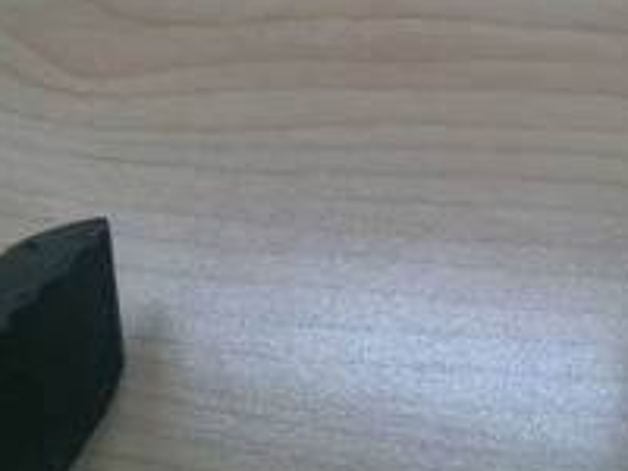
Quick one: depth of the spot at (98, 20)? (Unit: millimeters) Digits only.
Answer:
134
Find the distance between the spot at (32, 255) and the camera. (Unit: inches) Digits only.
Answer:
3.1
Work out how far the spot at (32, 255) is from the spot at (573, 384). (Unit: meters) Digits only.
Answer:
0.075
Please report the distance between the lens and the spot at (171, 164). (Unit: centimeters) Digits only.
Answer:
11.8
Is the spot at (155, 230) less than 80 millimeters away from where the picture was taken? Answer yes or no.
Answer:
No.
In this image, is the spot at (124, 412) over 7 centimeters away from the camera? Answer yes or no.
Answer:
Yes.
